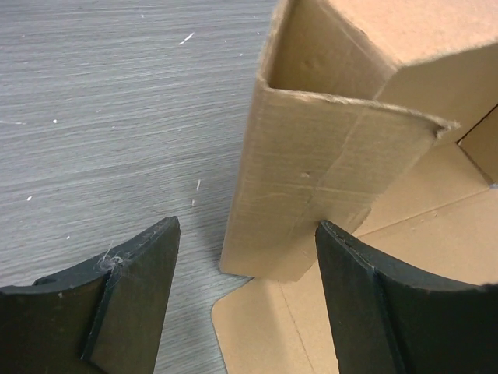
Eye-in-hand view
Q: Tell the distance of the fingers tips to the cardboard located at [324, 152]. I need it in cm. Use a full sentence.
A: The cardboard located at [324, 152] sits 6.1 centimeters from the gripper's fingertips.
Q: How far left/right must the TCP travel to sit in line with the box located at [428, 52]? I need it in cm. Use a full sentence.
A: The TCP must translate sideways to align with the box located at [428, 52], by 5.6 centimeters to the right.
Q: Ignoring left-right and up-down, how far ahead of the fingers along the gripper's axis is the box located at [428, 52]? I need it in cm. Use a full sentence.
A: The remaining forward travel before the fingers are even with the box located at [428, 52] is 0.8 centimeters.
